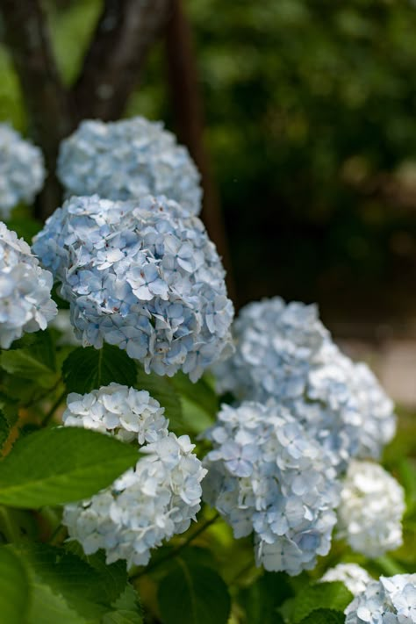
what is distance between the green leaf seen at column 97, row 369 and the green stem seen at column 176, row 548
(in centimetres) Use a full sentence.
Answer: Measured point to point, the green leaf seen at column 97, row 369 and the green stem seen at column 176, row 548 are 23.5 cm apart.
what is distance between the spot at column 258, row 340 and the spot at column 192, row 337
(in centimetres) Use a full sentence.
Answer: Measured point to point, the spot at column 258, row 340 and the spot at column 192, row 337 are 26.2 cm apart.
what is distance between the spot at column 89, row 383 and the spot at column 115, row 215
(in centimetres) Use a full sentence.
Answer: Measured point to point, the spot at column 89, row 383 and the spot at column 115, row 215 are 14.2 cm apart.
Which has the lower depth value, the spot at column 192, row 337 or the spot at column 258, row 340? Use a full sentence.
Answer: Checking the spot at column 192, row 337 against the spot at column 258, row 340, the one with less depth is the spot at column 192, row 337.
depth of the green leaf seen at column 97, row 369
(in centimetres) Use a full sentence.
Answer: The camera is separated from the green leaf seen at column 97, row 369 by 107.7 cm.
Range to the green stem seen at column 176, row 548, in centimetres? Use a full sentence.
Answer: The green stem seen at column 176, row 548 has a depth from the camera of 121.9 cm.
